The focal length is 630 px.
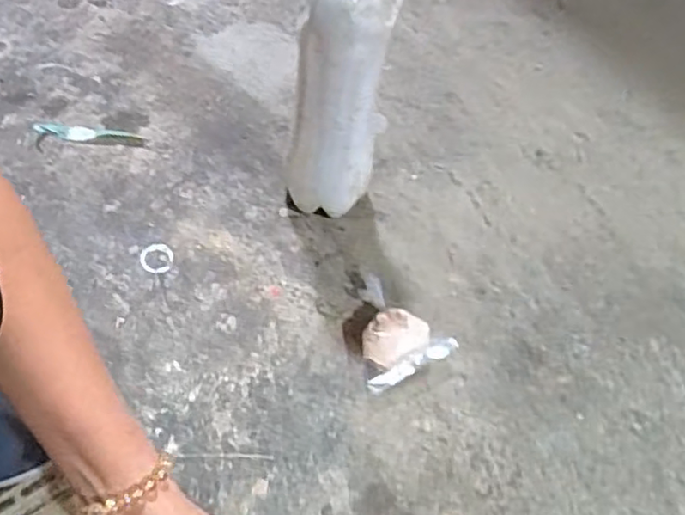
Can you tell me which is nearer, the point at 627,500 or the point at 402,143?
the point at 627,500

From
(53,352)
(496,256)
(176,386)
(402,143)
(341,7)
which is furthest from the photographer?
(402,143)

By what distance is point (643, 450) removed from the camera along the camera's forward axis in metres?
0.537

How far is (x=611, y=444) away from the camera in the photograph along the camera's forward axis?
53.6 cm

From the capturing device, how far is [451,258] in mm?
599

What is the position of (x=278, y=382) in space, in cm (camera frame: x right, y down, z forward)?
(-5.3, 10.1, 52.2)

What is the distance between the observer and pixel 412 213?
0.624 metres

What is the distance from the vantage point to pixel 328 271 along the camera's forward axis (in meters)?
0.580

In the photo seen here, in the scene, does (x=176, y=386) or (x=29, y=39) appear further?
(x=29, y=39)

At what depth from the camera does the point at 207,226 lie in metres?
0.585

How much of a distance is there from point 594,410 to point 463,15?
18.93 inches

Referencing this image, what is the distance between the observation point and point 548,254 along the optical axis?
61.7 cm

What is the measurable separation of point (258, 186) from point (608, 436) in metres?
0.367

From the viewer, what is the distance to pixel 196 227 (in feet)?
1.908

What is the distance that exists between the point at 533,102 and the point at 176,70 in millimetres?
393

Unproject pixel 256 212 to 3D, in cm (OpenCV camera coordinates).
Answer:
(-8.3, -4.3, 60.0)

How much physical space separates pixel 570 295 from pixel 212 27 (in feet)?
1.566

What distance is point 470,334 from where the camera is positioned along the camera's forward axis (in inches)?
22.15

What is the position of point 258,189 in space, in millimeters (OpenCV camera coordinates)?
(-83, -67, 613)

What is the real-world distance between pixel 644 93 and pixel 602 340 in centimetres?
34.2

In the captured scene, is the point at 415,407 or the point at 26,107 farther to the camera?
the point at 26,107

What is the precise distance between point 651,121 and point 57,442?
26.79 inches

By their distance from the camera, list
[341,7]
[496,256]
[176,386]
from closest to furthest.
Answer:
[341,7], [176,386], [496,256]
